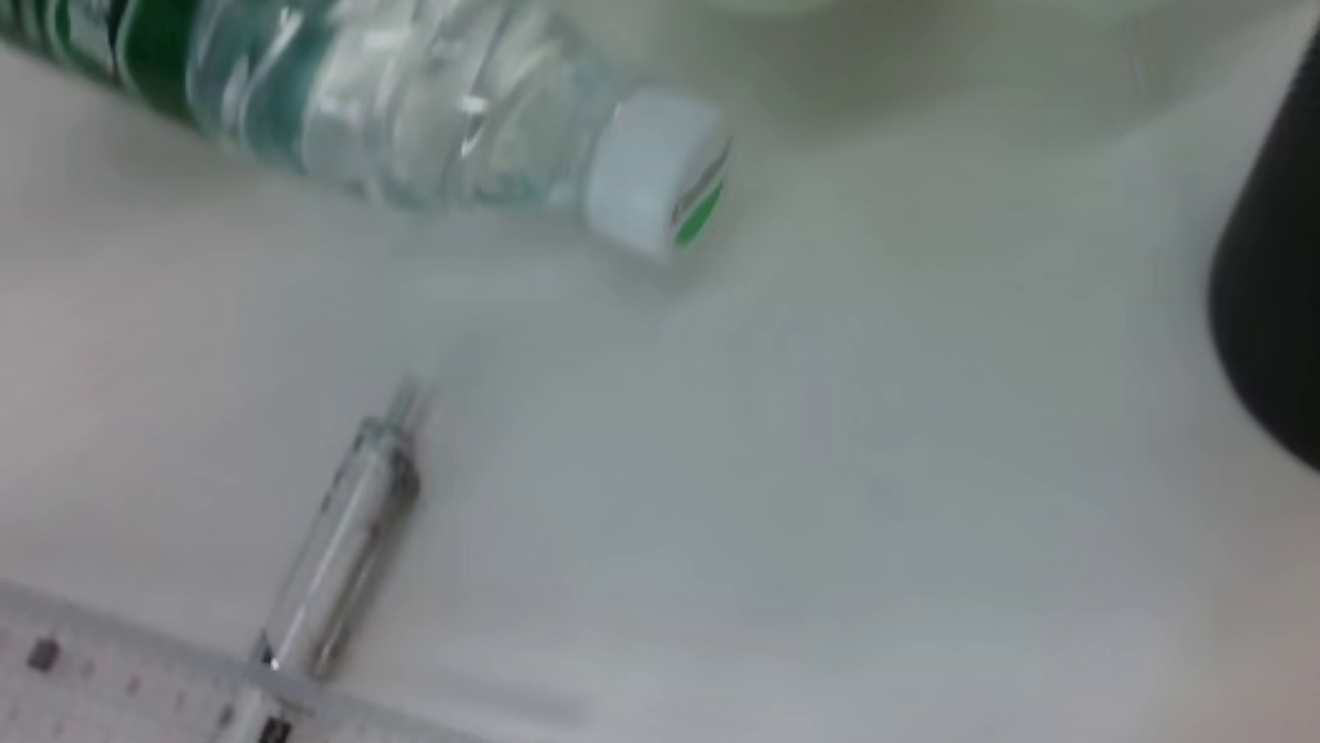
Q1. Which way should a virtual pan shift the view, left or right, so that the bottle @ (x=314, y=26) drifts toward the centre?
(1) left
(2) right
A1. 1

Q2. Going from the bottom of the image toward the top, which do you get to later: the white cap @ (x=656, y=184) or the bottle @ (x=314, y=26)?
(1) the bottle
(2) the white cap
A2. 1

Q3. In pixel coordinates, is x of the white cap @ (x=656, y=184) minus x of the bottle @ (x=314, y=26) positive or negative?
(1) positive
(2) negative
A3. 1

